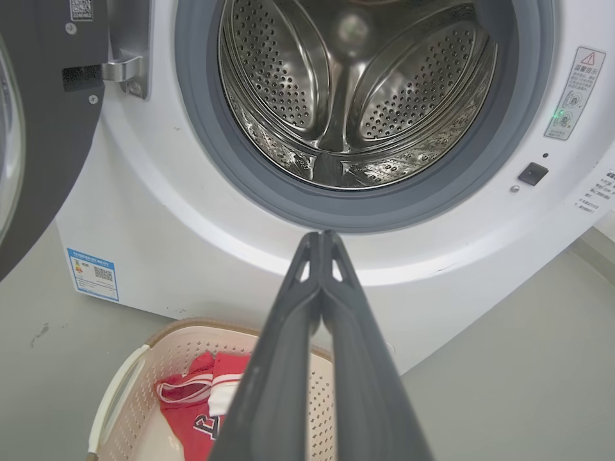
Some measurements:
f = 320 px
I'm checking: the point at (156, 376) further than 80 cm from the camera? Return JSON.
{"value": false}
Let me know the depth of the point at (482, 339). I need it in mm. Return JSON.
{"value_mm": 789}
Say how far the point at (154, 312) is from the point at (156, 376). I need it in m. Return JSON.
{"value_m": 0.125}
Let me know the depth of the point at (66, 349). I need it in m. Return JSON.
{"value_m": 0.503}
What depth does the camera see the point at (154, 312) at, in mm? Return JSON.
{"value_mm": 553}
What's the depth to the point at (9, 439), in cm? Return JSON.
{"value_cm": 41.1}
